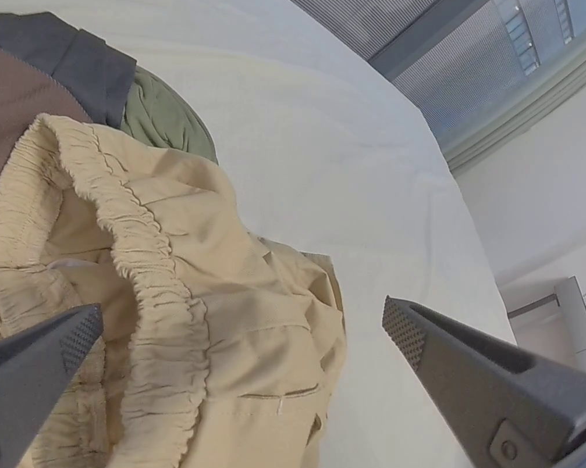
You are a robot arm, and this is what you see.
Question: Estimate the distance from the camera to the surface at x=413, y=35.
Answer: Approximately 120.8 centimetres.

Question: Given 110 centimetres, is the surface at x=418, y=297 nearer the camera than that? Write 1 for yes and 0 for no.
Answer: 1

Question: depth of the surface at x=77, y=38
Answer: Close to 17.7 centimetres.

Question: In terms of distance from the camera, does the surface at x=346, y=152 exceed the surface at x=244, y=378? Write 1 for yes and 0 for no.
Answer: 1

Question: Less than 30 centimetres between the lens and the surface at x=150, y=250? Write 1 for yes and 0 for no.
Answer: 1

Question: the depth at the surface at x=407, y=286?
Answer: The surface at x=407, y=286 sits about 54.6 centimetres away.

